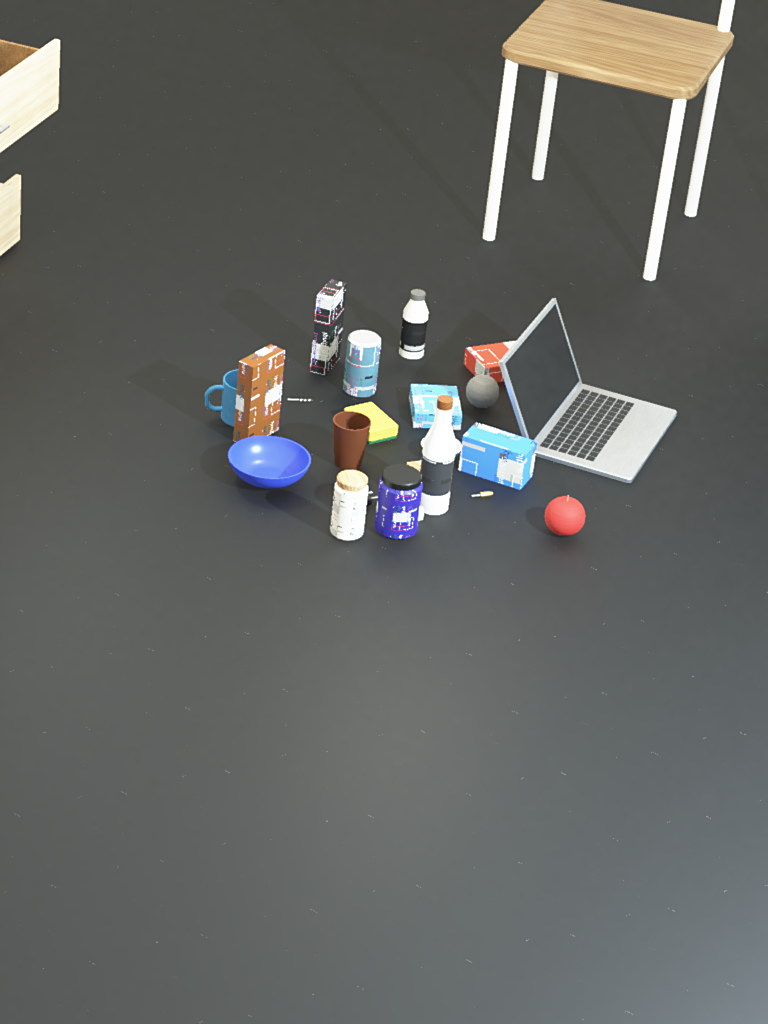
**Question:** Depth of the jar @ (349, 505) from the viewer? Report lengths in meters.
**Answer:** 4.40 meters

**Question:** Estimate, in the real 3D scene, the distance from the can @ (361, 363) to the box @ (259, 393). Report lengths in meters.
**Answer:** 0.29 meters

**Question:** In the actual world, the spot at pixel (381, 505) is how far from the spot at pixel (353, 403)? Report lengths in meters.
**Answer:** 0.48 meters

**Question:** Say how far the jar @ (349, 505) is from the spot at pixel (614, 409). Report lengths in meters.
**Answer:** 0.77 meters

